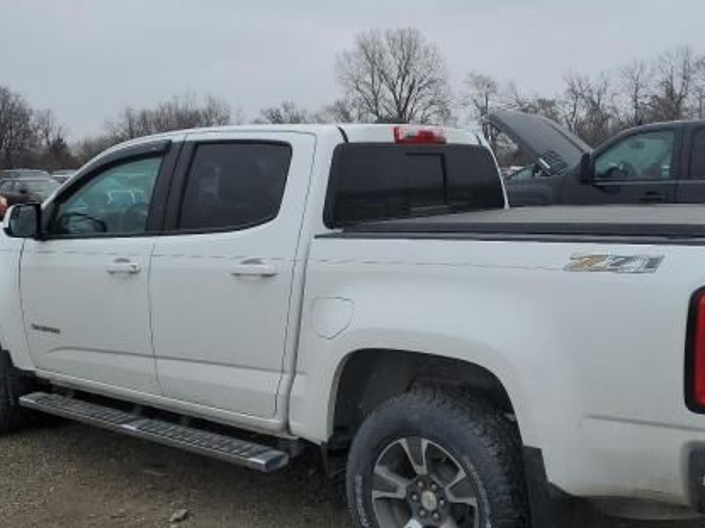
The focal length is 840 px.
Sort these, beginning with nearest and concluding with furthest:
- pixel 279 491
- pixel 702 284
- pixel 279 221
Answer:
1. pixel 702 284
2. pixel 279 221
3. pixel 279 491

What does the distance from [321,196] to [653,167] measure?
5.43 metres

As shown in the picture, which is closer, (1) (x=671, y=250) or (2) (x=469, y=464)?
(1) (x=671, y=250)

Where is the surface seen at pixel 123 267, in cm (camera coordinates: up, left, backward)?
(-1, 112, -418)

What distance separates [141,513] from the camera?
418cm

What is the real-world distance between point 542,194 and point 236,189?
17.6 ft

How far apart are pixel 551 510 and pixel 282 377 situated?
49.5 inches

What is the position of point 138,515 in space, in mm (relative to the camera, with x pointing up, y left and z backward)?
(-1208, 1028, -4162)

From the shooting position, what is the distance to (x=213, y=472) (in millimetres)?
4660

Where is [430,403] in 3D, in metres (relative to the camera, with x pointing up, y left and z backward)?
(-0.52, -0.30, -3.19)

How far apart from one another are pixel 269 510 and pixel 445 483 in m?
1.27

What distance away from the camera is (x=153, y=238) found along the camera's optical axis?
4122 millimetres

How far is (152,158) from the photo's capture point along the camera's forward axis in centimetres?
434

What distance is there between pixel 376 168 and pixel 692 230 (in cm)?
161

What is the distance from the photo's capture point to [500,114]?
854 cm

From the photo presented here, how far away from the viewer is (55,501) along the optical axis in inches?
171

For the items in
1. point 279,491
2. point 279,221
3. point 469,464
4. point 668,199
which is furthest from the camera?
point 668,199

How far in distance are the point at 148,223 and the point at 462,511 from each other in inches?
81.7

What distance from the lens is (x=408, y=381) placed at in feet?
11.5

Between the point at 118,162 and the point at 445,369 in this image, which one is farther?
the point at 118,162

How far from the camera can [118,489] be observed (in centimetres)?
448

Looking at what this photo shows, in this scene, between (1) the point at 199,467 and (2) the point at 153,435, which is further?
(1) the point at 199,467

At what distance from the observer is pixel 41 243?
4.74 meters
